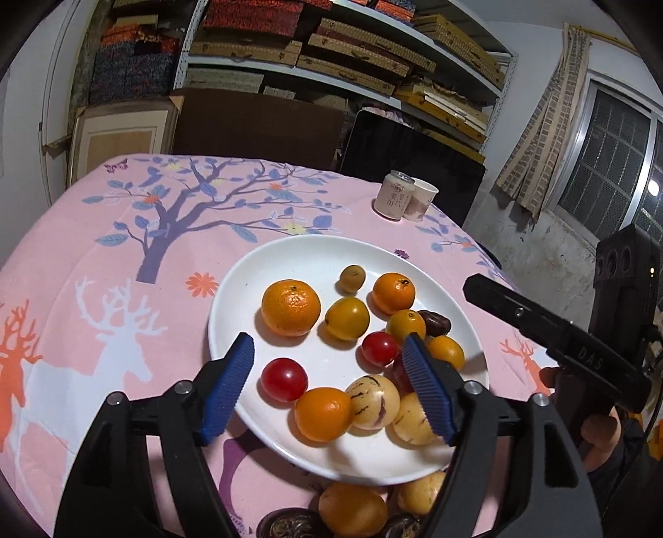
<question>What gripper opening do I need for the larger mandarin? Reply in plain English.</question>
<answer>The estimated width of the larger mandarin is 0.047 m.</answer>
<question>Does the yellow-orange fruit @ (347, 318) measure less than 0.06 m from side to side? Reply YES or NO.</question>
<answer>YES</answer>
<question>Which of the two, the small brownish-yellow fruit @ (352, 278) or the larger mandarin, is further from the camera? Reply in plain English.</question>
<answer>Ranking the small brownish-yellow fruit @ (352, 278) and the larger mandarin by depth, the farther comes out as the small brownish-yellow fruit.</answer>
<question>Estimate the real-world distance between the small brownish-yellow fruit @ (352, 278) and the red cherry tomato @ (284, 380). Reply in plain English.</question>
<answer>The direct distance between the small brownish-yellow fruit @ (352, 278) and the red cherry tomato works out to 0.138 m.</answer>
